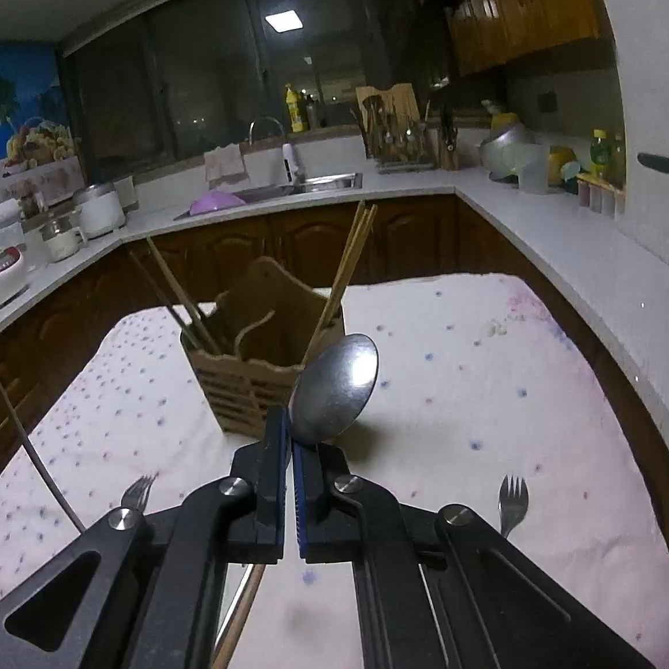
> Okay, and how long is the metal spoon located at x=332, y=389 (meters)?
Maybe 0.037 m.
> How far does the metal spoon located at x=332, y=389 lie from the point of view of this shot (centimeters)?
Looks like 9.9 cm.
